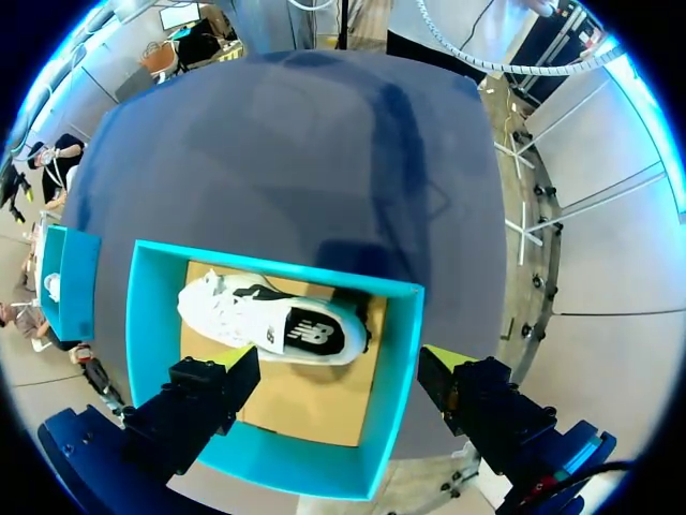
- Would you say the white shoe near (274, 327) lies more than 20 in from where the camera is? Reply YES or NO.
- NO
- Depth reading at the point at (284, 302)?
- ~10 in
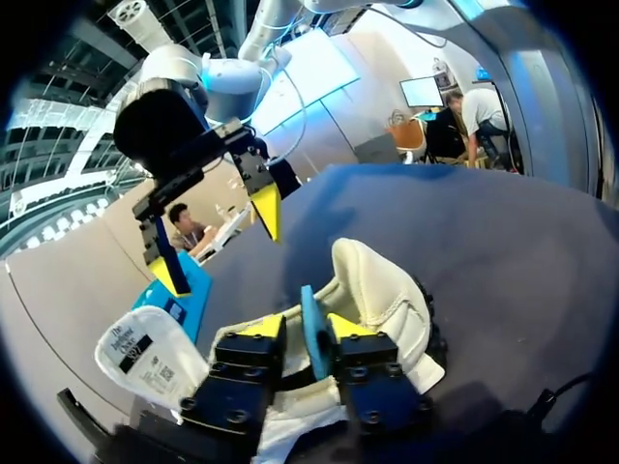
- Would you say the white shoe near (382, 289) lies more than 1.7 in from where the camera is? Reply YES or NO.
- YES
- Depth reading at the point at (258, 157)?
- ~6 in
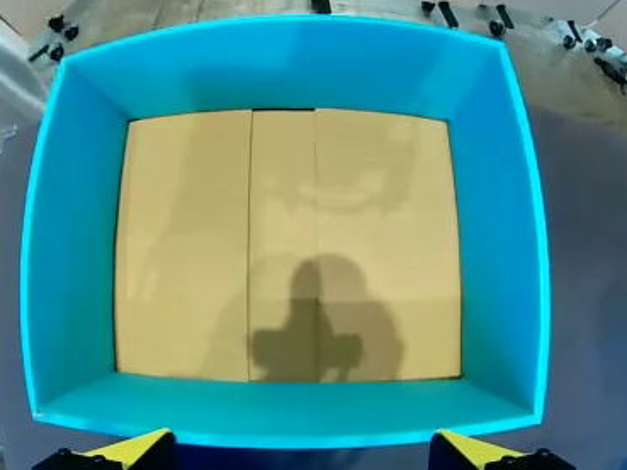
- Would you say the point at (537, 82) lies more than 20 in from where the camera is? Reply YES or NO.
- YES
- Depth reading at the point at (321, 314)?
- ~13 in
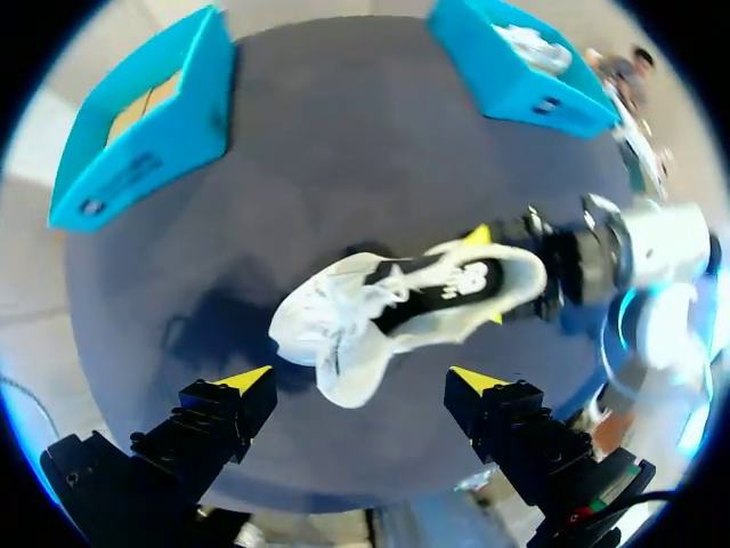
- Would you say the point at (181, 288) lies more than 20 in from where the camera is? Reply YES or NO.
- NO
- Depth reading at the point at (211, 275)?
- ~11 in
